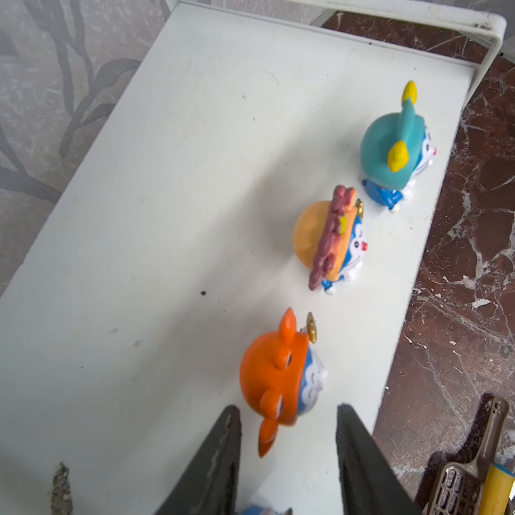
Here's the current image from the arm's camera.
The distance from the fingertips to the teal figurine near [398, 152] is 9.3 cm.
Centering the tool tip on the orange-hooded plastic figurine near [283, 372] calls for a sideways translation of 0.1 cm to the left.
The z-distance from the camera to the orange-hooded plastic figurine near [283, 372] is 8.7 cm.
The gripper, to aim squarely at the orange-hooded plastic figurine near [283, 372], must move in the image up.
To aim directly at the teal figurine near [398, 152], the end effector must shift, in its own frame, up.
